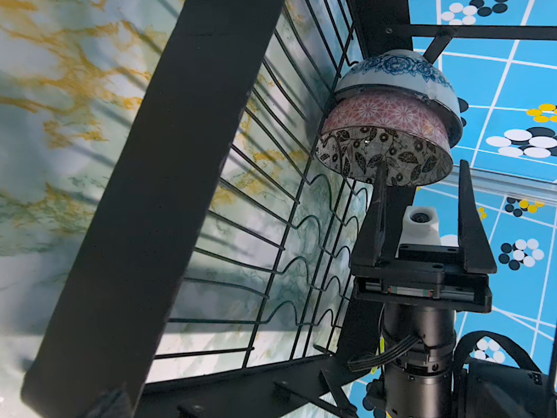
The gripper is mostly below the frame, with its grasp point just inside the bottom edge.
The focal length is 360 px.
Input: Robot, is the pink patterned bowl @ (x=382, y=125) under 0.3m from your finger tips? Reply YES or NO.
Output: YES.
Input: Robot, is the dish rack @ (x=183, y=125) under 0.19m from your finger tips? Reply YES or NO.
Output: YES.
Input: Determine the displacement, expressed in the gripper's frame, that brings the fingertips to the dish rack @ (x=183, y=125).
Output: 0.042m left, then 0.053m up, then 0.070m forward.
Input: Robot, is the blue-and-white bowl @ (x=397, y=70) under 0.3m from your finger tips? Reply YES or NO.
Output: YES.
